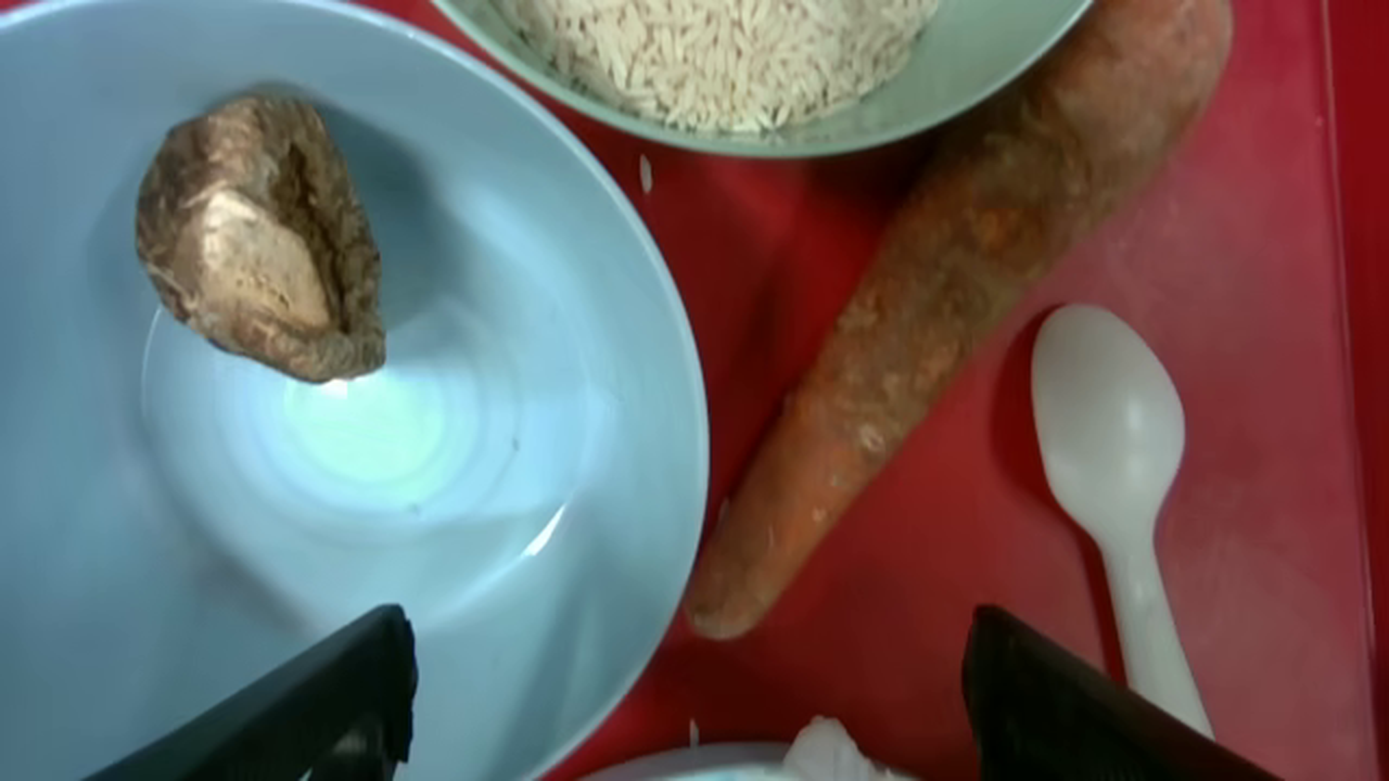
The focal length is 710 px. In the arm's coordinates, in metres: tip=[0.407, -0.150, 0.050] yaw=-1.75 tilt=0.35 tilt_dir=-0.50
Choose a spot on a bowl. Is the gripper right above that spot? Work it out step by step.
Bowl: pixel (239, 502)
Where the gripper would land: (681, 608)
Error right in the picture ≈ -0.082 m
Error up in the picture ≈ 0.006 m
Picture right, in the arm's axes = (cos(yaw), sin(yaw)) = (cos(-1.75), sin(-1.75)) = (-0.178, -0.984)
Picture up, in the arm's axes = (-sin(yaw), cos(yaw)) = (0.984, -0.178)
Move = error right × picture right + error up × picture up = -0.082 × (-0.178, -0.984) + 0.006 × (0.984, -0.178) = (0.021, 0.080) m
New position = tip + move = (0.407, -0.150) + (0.021, 0.080) = (0.428, -0.070) m
Distance to move = √(0.021² + 0.080²) = 0.083 m
Lined up (within 0.02 m)? 0.083 ≥ 0.02, so no
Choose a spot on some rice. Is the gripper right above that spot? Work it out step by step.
Rice: pixel (717, 66)
Where the gripper would land: (681, 608)
Error right in the picture ≈ 0.008 m
Error up in the picture ≈ 0.087 m
Picture right, in the arm's axes = (cos(yaw), sin(yaw)) = (cos(-1.75), sin(-1.75)) = (-0.178, -0.984)
Picture up, in the arm's axes = (-sin(yaw), cos(yaw)) = (0.984, -0.178)
Move = error right × picture right + error up × picture up = 0.008 × (-0.178, -0.984) + 0.087 × (0.984, -0.178) = (0.084, -0.023) m
New position = tip + move = (0.407, -0.150) + (0.084, -0.023) = (0.491, -0.173) m
Distance to move = √(0.084² + (-0.023)²) = 0.087 m
Lined up (within 0.02 m)? 0.087 ≥ 0.02, so no
